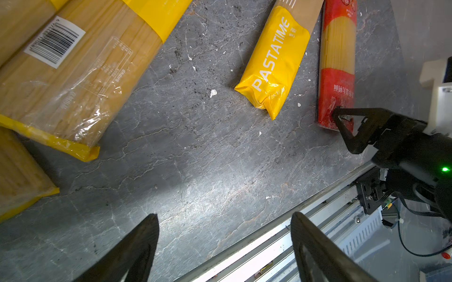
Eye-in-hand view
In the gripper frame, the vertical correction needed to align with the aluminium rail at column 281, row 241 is 15.8 centimetres down.
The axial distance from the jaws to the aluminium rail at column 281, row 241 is 8.4 centimetres.
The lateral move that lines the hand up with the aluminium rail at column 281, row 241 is 8.7 centimetres right.
